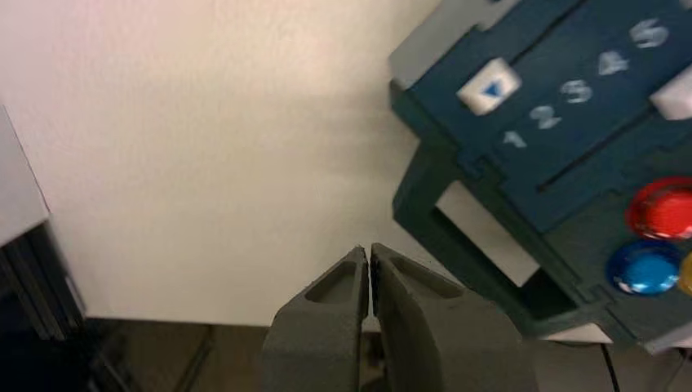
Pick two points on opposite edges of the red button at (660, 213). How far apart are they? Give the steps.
Actual size ≈ 2.6 cm
Opposite edges: (660, 180), (660, 238)
Size in pixels = 238 − 180 = 58 px
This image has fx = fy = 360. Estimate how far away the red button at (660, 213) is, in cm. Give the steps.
Distance from the camera = focal length × actual size ÷ size in pixels = 360 × 2.6 ÷ 58 = 16.1 cm
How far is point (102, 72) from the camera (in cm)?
25.5
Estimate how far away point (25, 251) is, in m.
0.323
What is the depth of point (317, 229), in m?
0.296
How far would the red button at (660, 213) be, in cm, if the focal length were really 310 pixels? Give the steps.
Distance from the camera = focal length × actual size ÷ size in pixels = 310 × 2.6 ÷ 58 = 13.9 cm
